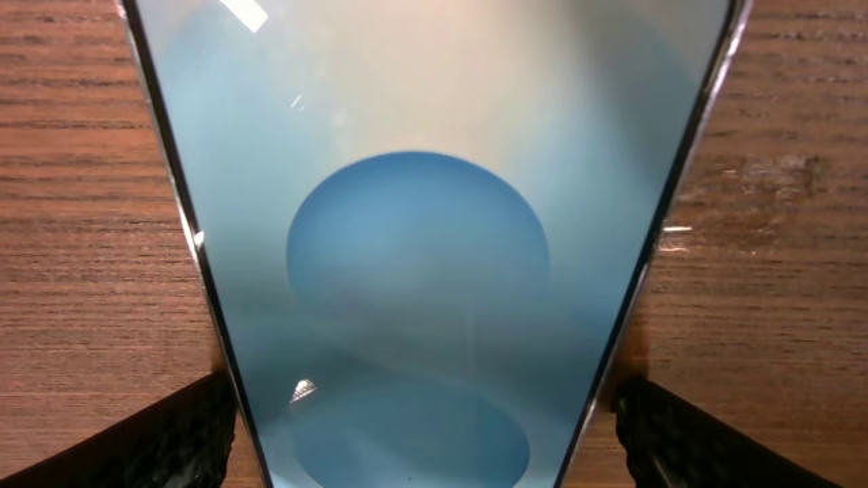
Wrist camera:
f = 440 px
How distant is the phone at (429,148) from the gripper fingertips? 2.3in
